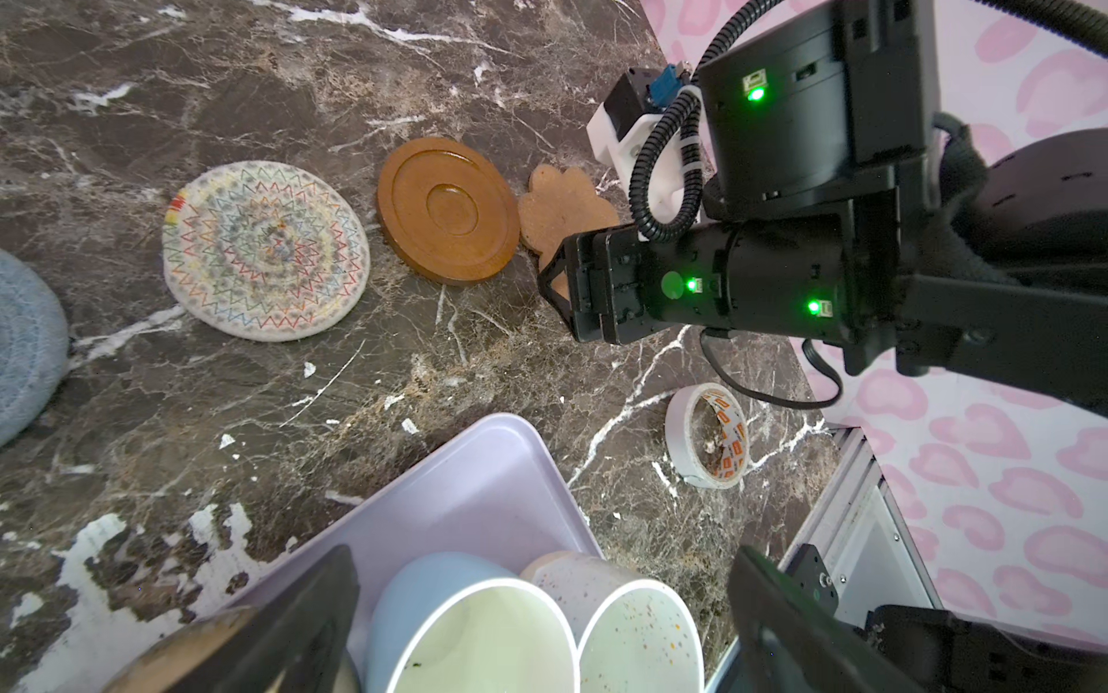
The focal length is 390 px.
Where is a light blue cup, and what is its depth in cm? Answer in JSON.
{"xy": [468, 625], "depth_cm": 24.5}
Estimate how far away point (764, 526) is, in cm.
40.8
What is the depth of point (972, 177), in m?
0.142
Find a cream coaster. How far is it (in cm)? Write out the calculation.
Pixel: (264, 252)
Opposite edges: (266, 161), (266, 342)
Apparent size = 342 - 161 = 181 px
Physical size ≈ 10.7 cm
Depth = focal length * physical size / apparent size = 390 * 10.7 / 181 = 23.1 cm
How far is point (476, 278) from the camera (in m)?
0.290
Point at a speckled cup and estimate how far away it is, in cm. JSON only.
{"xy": [636, 636], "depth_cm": 24.9}
